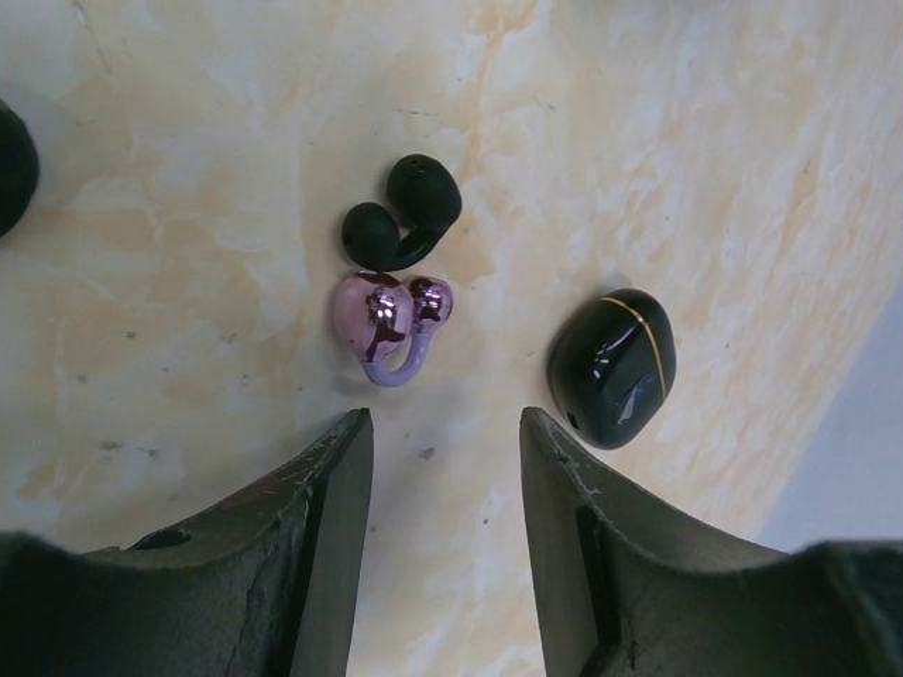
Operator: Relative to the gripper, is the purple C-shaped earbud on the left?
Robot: Yes
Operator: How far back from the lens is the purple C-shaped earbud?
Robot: Approximately 12.9 cm
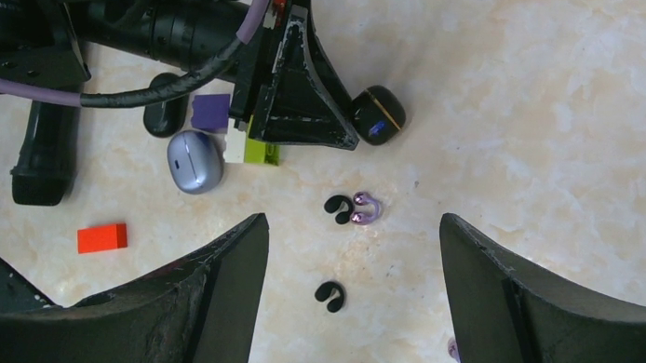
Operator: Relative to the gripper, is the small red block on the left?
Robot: Yes
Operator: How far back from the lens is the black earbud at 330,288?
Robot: Approximately 35.8 cm
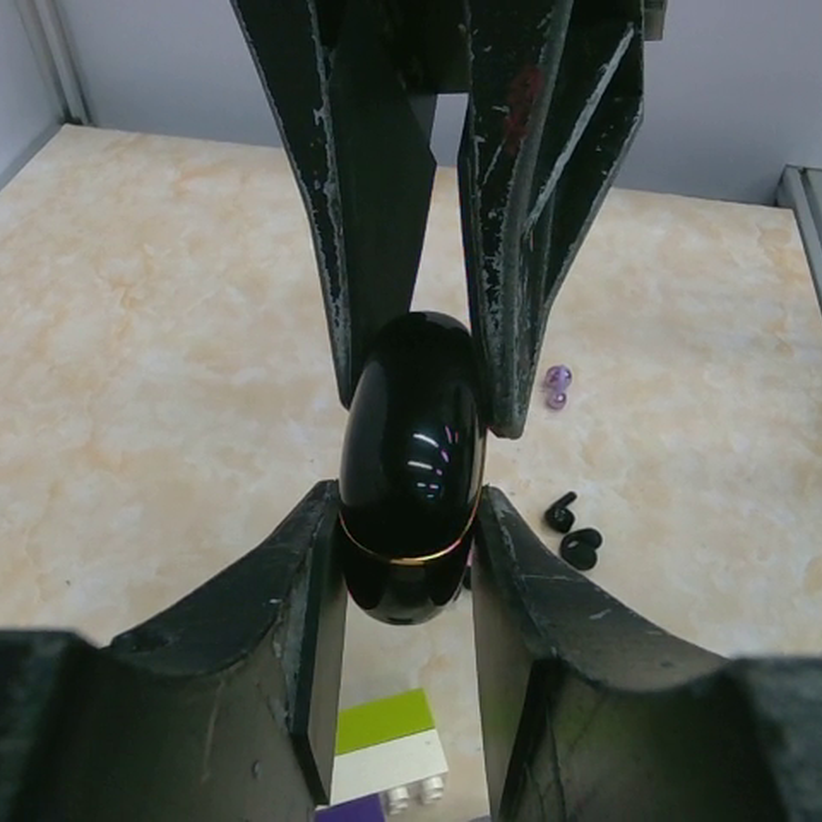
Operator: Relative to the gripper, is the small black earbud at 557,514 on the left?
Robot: No
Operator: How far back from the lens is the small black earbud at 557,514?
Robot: Approximately 43.8 cm
